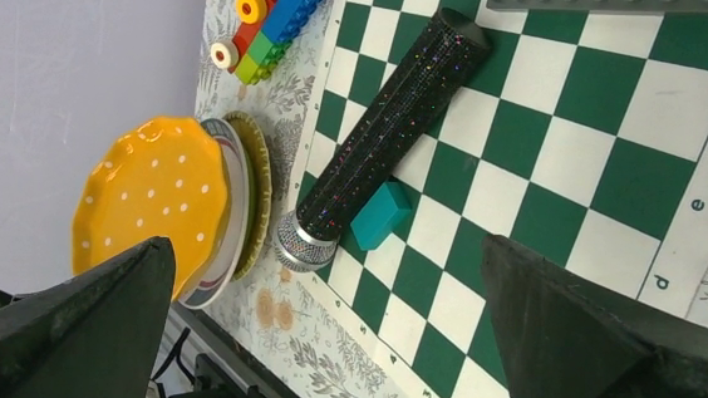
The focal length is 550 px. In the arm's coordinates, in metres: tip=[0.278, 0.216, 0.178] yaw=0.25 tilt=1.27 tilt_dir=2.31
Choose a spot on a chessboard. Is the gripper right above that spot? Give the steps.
Chessboard: at (591, 150)
Where the gripper would land: (646, 249)
Error right in the picture ≈ -0.022 m
Error up in the picture ≈ 0.049 m
Picture right, in the arm's axes = (cos(yaw), sin(yaw)) = (cos(0.25), sin(0.25)) = (0.969, 0.247)
Picture up, in the arm's axes = (-sin(yaw), cos(yaw)) = (-0.247, 0.969)
Move = error right · picture right + error up · picture up = -0.022 · (0.969, 0.247) + 0.049 · (-0.247, 0.969) = (-0.033, 0.042) m
New position = tip + move = (0.278, 0.216) + (-0.033, 0.042) = (0.245, 0.258) m
Length of the move = √((-0.033)² + 0.042²) = 0.053 m
Lined up (within 0.02 m)? 0.053 ≥ 0.02, so no
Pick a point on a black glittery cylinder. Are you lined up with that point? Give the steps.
Black glittery cylinder: at (447, 53)
Where the gripper would land: (646, 249)
Error right in the picture ≈ -0.083 m
Error up in the picture ≈ 0.111 m
Picture right, in the arm's axes = (cos(yaw), sin(yaw)) = (cos(0.25), sin(0.25)) = (0.969, 0.247)
Picture up, in the arm's axes = (-sin(yaw), cos(yaw)) = (-0.247, 0.969)
Move = error right · picture right + error up · picture up = -0.083 · (0.969, 0.247) + 0.111 · (-0.247, 0.969) = (-0.108, 0.087) m
New position = tip + move = (0.278, 0.216) + (-0.108, 0.087) = (0.170, 0.303) m
Length of the move = √((-0.108)² + 0.087²) = 0.139 m
Lined up (within 0.02 m)? 0.139 ≥ 0.02, so no
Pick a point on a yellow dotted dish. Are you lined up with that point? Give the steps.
Yellow dotted dish: at (156, 188)
Where the gripper would land: (646, 249)
Error right in the picture ≈ -0.407 m
Error up in the picture ≈ 0.063 m
Picture right, in the arm's axes = (cos(yaw), sin(yaw)) = (cos(0.25), sin(0.25)) = (0.969, 0.247)
Picture up, in the arm's axes = (-sin(yaw), cos(yaw)) = (-0.247, 0.969)
Move = error right · picture right + error up · picture up = -0.407 · (0.969, 0.247) + 0.063 · (-0.247, 0.969) = (-0.410, -0.039) m
New position = tip + move = (0.278, 0.216) + (-0.410, -0.039) = (-0.132, 0.177) m
Length of the move = √((-0.410)² + (-0.039)²) = 0.412 m
Lined up (within 0.02 m)? 0.412 ≥ 0.02, so no
